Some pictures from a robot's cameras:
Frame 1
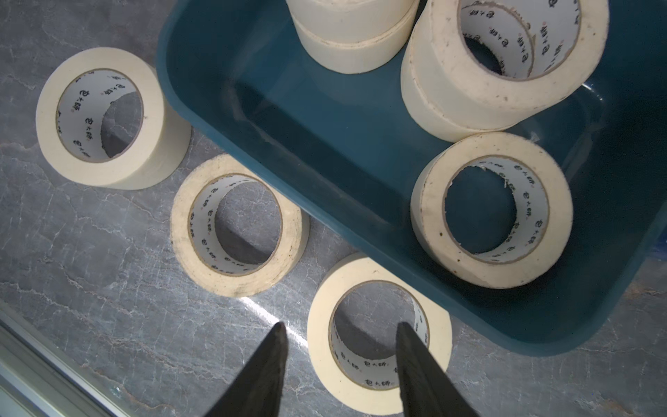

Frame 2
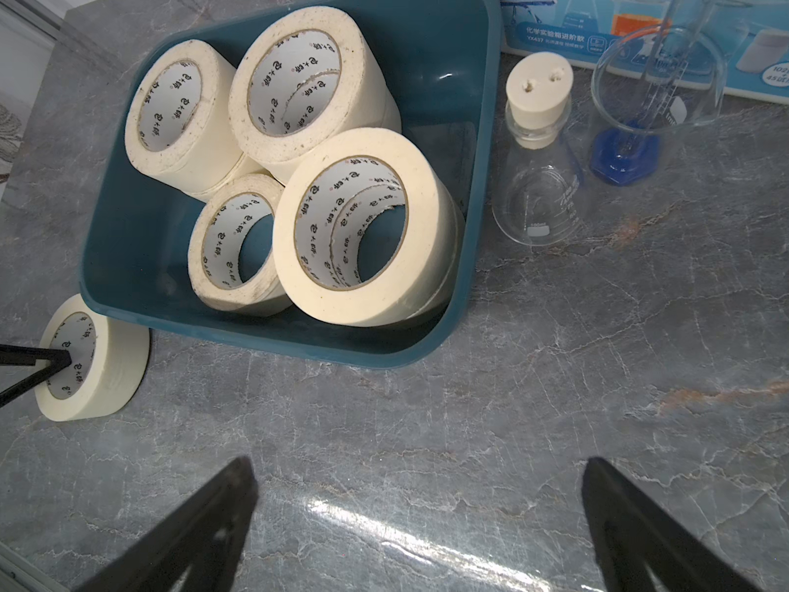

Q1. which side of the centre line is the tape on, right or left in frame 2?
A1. left

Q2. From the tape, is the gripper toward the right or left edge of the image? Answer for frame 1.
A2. right

